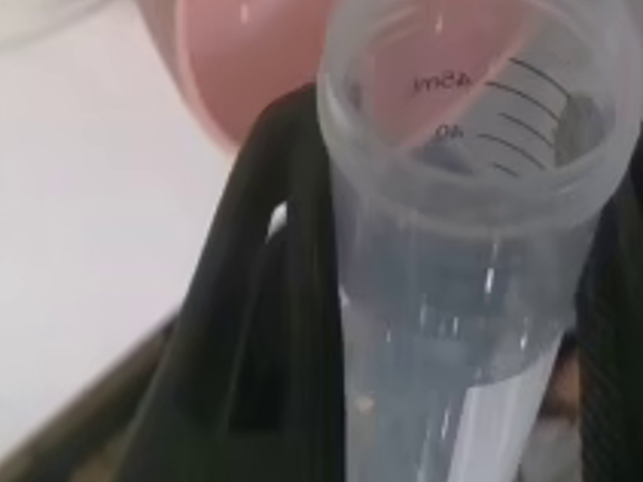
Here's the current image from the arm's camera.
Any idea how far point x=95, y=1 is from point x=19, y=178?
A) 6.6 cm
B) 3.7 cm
A) 6.6 cm
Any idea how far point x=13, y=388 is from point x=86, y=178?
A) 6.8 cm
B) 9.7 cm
B) 9.7 cm
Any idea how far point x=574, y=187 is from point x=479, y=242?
1.1 cm.
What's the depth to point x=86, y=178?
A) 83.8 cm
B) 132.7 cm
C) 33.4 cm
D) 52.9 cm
C) 33.4 cm
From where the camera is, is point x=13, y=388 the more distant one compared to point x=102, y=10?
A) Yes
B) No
A) Yes
